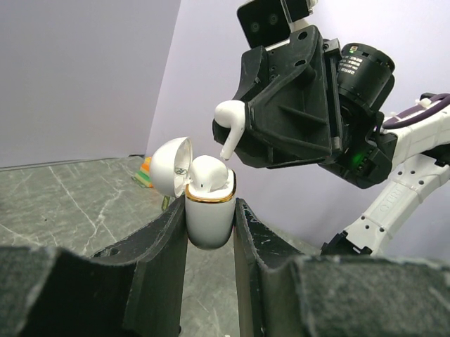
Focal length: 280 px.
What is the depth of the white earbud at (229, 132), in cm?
15.0
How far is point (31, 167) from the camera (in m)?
0.70
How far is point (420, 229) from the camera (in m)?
0.67
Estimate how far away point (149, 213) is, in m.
0.67
